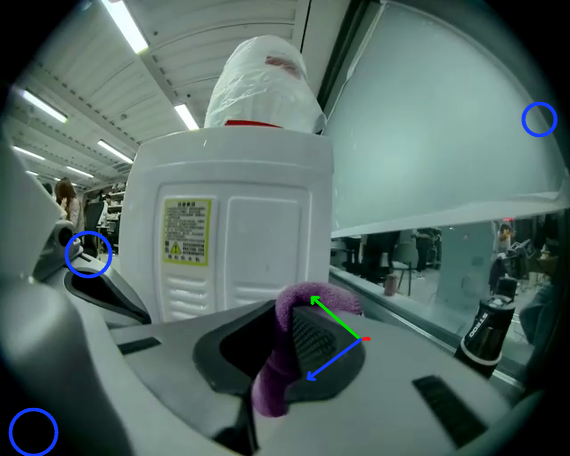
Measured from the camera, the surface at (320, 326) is 0.064 metres away.
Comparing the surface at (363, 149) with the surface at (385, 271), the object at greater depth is the surface at (385, 271).
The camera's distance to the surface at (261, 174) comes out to 0.128 metres.
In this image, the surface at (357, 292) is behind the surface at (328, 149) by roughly 0.600 metres.
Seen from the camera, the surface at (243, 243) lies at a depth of 0.124 metres.
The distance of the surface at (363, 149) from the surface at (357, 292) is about 0.862 metres.
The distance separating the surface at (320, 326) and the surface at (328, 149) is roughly 0.167 metres.
